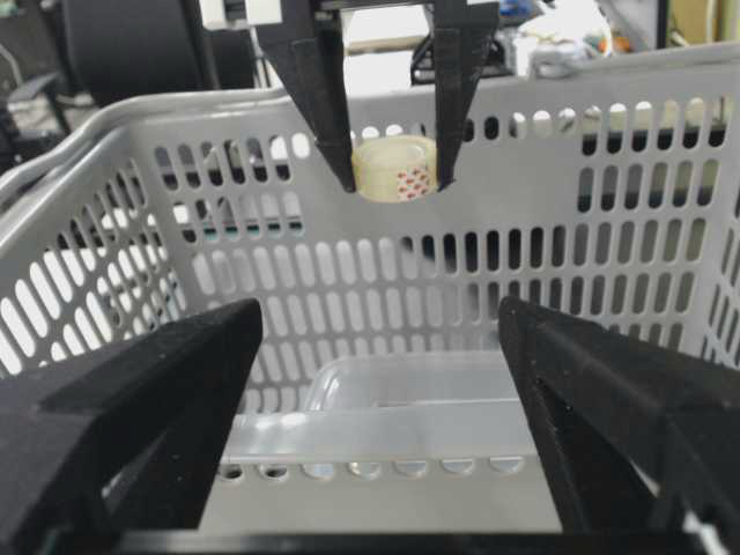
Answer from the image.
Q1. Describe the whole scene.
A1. Black gripper fingers hold a small roll of clear tape with red marks on it above a light-grey plastic basket with slotted sides. A clear plastic container sits inside the basket, and the dark jaws of the camera's own gripper frame the view. Behind the basket is a cluttered room with dark and white objects.

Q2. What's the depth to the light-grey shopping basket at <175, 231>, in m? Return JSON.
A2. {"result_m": 0.477}

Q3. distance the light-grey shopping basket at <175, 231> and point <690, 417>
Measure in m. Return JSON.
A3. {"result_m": 0.427}

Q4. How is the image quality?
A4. The image is bright and fairly clear, though a little soft.

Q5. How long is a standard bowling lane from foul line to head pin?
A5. It is 60 feet, or about 18.3 metres, long.

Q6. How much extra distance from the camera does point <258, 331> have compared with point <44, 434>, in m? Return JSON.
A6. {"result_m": 0.075}

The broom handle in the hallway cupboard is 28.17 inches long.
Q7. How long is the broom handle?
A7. 28.17 inches

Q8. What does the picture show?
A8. It shows a roll of tape held by a black gripper over a grey slotted basket.

